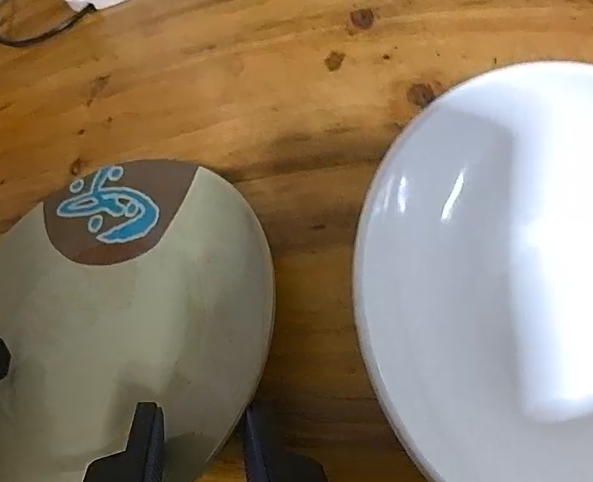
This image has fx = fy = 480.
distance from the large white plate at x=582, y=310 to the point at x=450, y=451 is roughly 7.2 cm
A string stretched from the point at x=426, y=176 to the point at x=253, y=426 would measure 6.8 cm.
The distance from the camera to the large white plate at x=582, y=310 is 11.8 cm.
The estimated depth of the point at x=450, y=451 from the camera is 7.5 cm.
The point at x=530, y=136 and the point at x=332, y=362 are 8.9 cm apart.
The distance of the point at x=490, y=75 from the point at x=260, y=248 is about 8.2 cm.
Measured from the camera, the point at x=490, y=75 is 10.8 cm away.
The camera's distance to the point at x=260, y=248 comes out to 14.4 cm.
